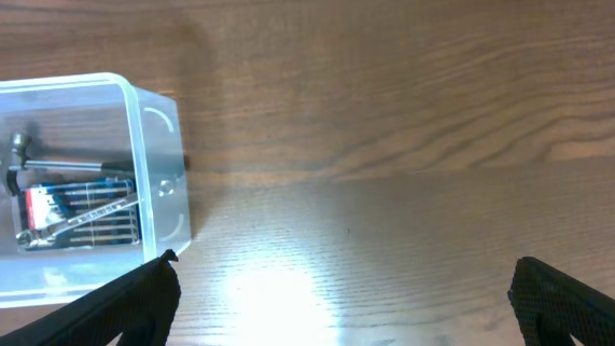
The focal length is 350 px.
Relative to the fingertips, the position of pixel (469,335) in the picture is lower.
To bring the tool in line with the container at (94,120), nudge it left.
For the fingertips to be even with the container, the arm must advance 28.9 centimetres.
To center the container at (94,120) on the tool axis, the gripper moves 27.3 centimetres left and 4.8 centimetres down.
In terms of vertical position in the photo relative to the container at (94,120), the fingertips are further down.
